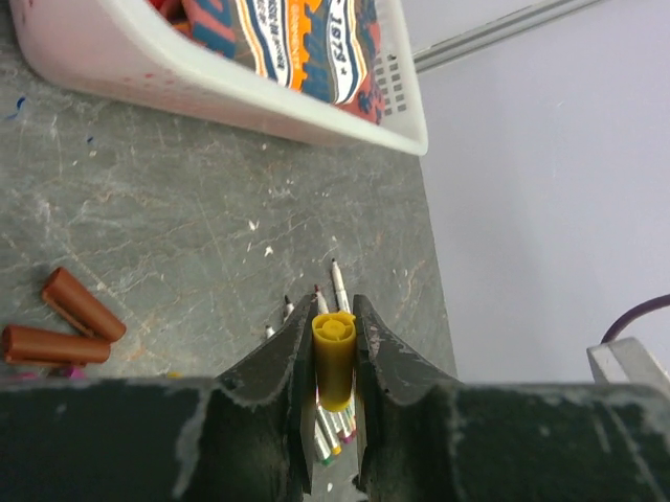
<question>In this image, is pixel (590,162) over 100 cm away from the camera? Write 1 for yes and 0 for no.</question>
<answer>0</answer>
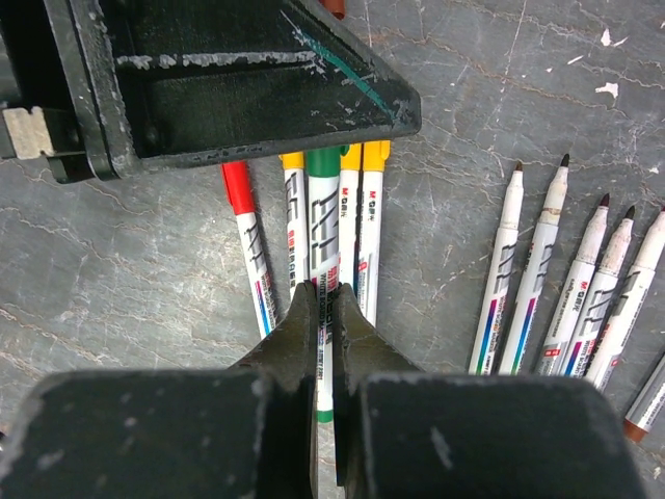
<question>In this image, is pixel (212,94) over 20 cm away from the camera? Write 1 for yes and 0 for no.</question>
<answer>0</answer>
